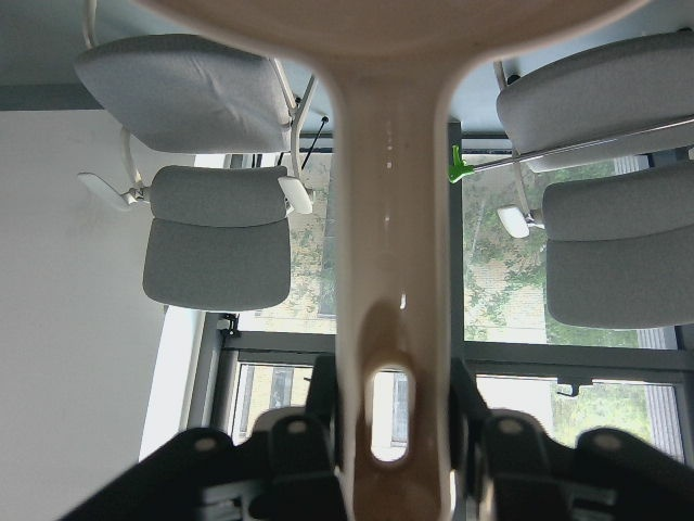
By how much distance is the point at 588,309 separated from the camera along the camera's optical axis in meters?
1.221

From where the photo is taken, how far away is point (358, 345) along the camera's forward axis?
0.476 ft

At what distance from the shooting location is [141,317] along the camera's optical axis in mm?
1500

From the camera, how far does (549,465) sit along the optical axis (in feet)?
0.325

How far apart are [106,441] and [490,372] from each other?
4.017 feet

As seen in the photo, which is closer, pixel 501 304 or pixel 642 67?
pixel 642 67

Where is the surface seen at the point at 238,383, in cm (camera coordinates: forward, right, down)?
(173.5, -39.3, 43.1)

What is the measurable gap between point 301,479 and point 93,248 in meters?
1.662

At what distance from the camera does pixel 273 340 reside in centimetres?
176.7

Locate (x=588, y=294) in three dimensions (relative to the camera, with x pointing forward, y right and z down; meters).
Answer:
(1.217, 0.574, 0.087)

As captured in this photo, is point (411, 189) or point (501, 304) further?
point (501, 304)

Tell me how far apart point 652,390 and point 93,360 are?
178.4 cm

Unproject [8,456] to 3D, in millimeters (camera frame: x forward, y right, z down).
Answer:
(1411, -973, 559)

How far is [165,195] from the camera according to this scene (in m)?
1.314

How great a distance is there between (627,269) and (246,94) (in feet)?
3.146

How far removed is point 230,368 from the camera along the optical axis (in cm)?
174.1

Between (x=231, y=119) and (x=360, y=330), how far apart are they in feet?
3.772

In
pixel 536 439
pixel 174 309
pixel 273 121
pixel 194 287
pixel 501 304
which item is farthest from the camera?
pixel 501 304

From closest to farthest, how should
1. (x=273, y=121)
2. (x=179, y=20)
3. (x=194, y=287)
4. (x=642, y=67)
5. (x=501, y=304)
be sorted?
1. (x=179, y=20)
2. (x=642, y=67)
3. (x=273, y=121)
4. (x=194, y=287)
5. (x=501, y=304)

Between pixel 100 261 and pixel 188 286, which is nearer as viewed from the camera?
pixel 188 286

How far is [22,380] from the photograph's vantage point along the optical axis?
146.5 cm

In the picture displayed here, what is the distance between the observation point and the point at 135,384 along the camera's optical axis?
1.460m

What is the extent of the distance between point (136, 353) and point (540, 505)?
156.3cm
